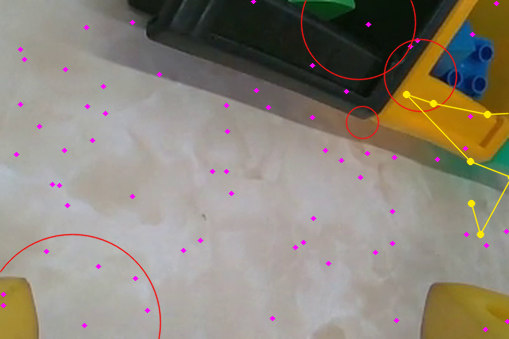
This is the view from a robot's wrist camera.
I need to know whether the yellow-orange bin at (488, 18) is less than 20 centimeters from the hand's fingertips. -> No
